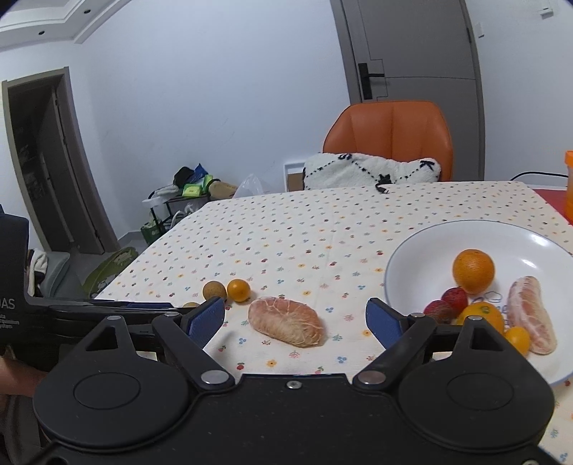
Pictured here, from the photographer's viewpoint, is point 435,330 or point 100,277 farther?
point 100,277

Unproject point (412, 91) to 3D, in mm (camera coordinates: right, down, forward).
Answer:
(722, -891, 1349)

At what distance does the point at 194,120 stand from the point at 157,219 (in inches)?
35.14

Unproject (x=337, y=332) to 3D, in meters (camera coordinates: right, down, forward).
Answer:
(0.036, 0.080, 0.213)

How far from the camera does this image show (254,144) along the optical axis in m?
1.76

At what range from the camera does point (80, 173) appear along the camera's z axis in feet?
6.51

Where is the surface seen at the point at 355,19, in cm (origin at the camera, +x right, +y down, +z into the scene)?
(37.0, -132.7, 119.7)

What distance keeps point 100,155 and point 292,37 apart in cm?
209.0

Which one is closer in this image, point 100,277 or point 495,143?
point 495,143

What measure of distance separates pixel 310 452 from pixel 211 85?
2.00 m

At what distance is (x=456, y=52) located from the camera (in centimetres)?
113.0

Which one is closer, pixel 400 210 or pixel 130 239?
pixel 400 210

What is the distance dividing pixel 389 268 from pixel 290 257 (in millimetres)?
146

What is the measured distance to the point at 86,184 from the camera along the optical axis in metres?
2.04

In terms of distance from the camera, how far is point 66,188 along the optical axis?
209.7 centimetres

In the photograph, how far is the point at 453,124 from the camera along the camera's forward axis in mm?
1372

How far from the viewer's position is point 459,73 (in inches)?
47.09

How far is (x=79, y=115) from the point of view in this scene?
1764 mm

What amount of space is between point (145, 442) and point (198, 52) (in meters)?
2.09

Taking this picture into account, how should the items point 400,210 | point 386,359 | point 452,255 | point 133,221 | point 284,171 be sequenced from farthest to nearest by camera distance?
point 133,221, point 284,171, point 400,210, point 452,255, point 386,359

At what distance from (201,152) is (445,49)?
6.089 feet

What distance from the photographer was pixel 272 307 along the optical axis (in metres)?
0.23

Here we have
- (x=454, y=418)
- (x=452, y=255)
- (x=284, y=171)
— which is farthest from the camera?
(x=284, y=171)
